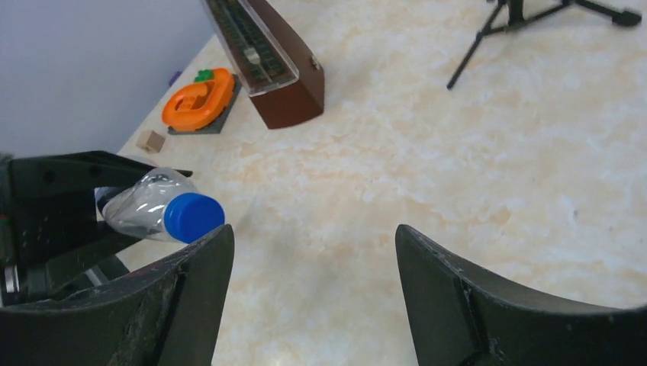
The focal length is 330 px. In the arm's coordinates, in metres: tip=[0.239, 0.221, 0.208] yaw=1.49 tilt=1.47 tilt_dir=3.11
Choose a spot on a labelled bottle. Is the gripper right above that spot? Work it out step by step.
Labelled bottle: pixel (142, 219)
Where the gripper would land: (405, 317)
Gap right in the picture ~ -0.128 m
Gap up in the picture ~ 0.036 m
Picture right, in the arm's axes = (cos(yaw), sin(yaw)) = (cos(1.49), sin(1.49)) = (0.081, 0.997)
Picture up, in the arm's axes = (-sin(yaw), cos(yaw)) = (-0.997, 0.081)
Move = gap right * picture right + gap up * picture up = -0.128 * (0.081, 0.997) + 0.036 * (-0.997, 0.081) = (-0.046, -0.125) m
New position = tip + move = (0.239, 0.221) + (-0.046, -0.125) = (0.193, 0.096) m
Length of the move = sqrt((-0.046)**2 + (-0.125)**2) = 0.133 m
Lined up (within 0.02 m)? 0.133 >= 0.02, so no
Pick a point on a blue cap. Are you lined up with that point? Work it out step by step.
Blue cap: pixel (194, 213)
Where the gripper would land: (405, 317)
Gap right in the picture ~ -0.075 m
Gap up in the picture ~ 0.025 m
Picture right, in the arm's axes = (cos(yaw), sin(yaw)) = (cos(1.49), sin(1.49)) = (0.081, 0.997)
Picture up, in the arm's axes = (-sin(yaw), cos(yaw)) = (-0.997, 0.081)
Move = gap right * picture right + gap up * picture up = -0.075 * (0.081, 0.997) + 0.025 * (-0.997, 0.081) = (-0.031, -0.073) m
New position = tip + move = (0.239, 0.221) + (-0.031, -0.073) = (0.208, 0.148) m
Length of the move = sqrt((-0.031)**2 + (-0.073)**2) = 0.079 m
Lined up (within 0.02 m)? 0.079 >= 0.02, so no
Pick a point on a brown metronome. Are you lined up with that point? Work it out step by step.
Brown metronome: pixel (279, 70)
Where the gripper would land: (405, 317)
Gap right in the picture ~ -0.099 m
Gap up in the picture ~ 0.287 m
Picture right, in the arm's axes = (cos(yaw), sin(yaw)) = (cos(1.49), sin(1.49)) = (0.081, 0.997)
Picture up, in the arm's axes = (-sin(yaw), cos(yaw)) = (-0.997, 0.081)
Move = gap right * picture right + gap up * picture up = -0.099 * (0.081, 0.997) + 0.287 * (-0.997, 0.081) = (-0.294, -0.075) m
New position = tip + move = (0.239, 0.221) + (-0.294, -0.075) = (-0.055, 0.146) m
Length of the move = sqrt((-0.294)**2 + (-0.075)**2) = 0.303 m
Lined up (within 0.02 m)? 0.303 >= 0.02, so no
